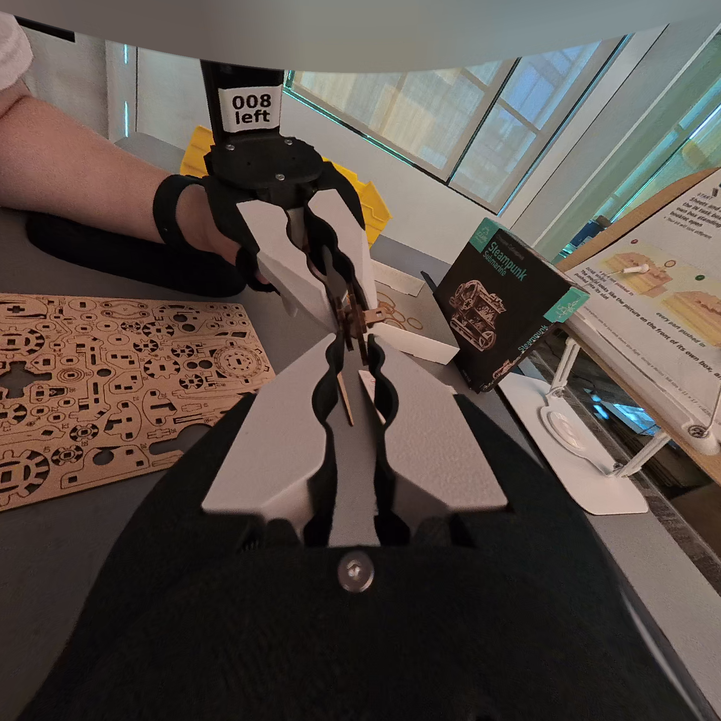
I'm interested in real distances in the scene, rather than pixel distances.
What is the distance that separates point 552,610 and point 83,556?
0.655 feet

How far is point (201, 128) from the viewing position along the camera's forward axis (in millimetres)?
369

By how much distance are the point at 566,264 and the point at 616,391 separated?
3.77 metres

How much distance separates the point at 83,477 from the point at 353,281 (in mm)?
183

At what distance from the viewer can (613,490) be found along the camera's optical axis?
0.39m

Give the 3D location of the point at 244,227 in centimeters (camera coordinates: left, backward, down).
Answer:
(6.7, -17.3, -7.6)

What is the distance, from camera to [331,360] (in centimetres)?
11.6

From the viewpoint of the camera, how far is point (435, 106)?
2.45 m

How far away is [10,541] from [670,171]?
16.656 feet

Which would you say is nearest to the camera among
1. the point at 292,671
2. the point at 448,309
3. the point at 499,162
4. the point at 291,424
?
the point at 292,671

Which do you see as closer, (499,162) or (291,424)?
(291,424)

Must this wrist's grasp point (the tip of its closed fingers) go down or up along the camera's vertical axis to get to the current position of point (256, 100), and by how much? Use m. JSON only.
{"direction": "up", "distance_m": 0.147}

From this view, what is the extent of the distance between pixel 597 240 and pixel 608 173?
3403 millimetres

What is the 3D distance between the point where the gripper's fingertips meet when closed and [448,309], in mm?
364

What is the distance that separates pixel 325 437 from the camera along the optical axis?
0.262 feet

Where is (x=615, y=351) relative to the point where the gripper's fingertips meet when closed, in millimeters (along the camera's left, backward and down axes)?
(-272, -168, 3)

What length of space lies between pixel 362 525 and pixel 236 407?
0.17 m

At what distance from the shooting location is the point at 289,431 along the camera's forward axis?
0.269 feet

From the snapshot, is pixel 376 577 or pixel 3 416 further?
pixel 3 416

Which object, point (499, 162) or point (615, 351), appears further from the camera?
point (499, 162)

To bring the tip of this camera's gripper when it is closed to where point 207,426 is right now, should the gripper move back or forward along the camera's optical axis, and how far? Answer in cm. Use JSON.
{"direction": "forward", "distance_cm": 6.5}

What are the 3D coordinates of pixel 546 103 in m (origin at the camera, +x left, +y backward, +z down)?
(-1.603, -2.601, -2.213)

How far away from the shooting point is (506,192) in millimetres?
3069

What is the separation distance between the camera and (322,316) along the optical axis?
162mm

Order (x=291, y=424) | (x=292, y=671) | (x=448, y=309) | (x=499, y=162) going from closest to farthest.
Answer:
1. (x=292, y=671)
2. (x=291, y=424)
3. (x=448, y=309)
4. (x=499, y=162)

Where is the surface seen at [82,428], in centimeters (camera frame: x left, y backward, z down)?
(16.7, -18.2, 4.1)

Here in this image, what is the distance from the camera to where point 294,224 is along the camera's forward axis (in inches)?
8.54
